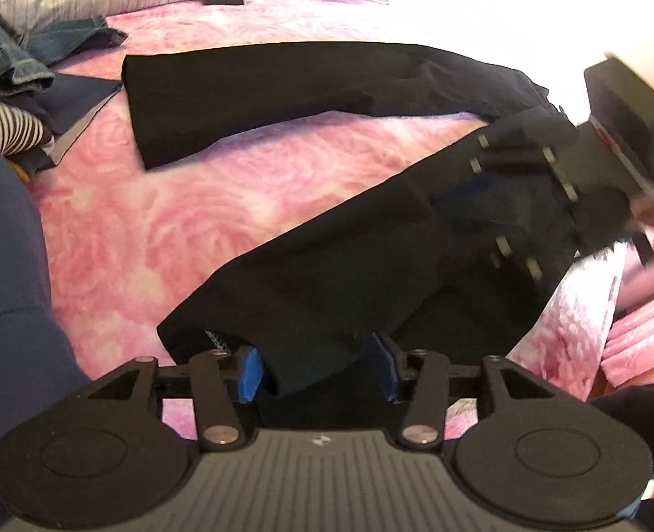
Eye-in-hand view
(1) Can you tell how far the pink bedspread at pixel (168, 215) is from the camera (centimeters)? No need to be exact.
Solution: 22 centimeters from the camera.
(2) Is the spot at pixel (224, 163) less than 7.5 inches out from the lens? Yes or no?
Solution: no
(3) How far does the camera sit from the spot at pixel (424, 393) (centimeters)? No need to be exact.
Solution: 8 centimeters or so.
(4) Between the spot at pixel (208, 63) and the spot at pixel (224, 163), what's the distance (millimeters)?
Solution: Somewhere around 174 millimeters.
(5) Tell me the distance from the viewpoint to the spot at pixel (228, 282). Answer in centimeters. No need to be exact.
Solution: Maybe 19 centimeters.
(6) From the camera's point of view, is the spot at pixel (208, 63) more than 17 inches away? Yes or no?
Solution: no
